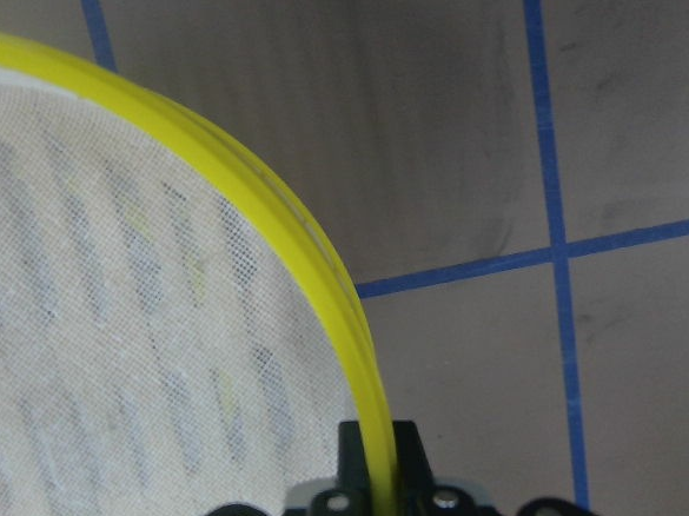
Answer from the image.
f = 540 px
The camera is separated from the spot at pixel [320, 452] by 6.1 inches.
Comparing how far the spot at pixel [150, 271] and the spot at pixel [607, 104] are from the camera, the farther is the spot at pixel [607, 104].
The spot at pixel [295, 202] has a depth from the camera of 5.5 inches.
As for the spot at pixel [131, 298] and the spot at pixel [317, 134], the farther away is the spot at pixel [317, 134].
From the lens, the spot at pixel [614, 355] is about 14.0 inches away.
